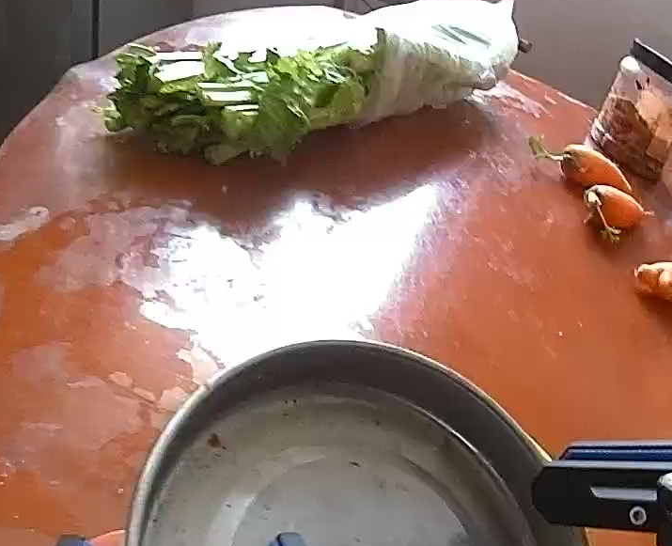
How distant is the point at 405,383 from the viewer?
0.580ft

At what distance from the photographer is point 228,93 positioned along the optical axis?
30.5 centimetres

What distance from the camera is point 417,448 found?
6.86 inches

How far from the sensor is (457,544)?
16.1 cm

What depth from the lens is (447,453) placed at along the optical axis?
176 mm

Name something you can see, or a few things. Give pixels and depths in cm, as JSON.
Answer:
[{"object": "round metal plate", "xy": [361, 545], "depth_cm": 14.9}]

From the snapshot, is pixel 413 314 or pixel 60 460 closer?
pixel 60 460

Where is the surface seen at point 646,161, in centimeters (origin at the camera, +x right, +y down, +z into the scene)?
(35.7, -14.2, 58.3)

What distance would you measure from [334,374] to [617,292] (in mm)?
281

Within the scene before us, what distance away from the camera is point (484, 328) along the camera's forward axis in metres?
0.286

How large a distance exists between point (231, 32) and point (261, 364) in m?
0.476

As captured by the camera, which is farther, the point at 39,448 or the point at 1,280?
the point at 1,280

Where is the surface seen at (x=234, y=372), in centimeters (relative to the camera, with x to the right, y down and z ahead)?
(-2.6, 2.6, 14.6)

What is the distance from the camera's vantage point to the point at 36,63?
2.558ft

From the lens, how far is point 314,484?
6.13 inches

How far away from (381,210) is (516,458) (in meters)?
0.193

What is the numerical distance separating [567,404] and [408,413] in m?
0.129

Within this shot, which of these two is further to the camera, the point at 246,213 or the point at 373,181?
the point at 373,181
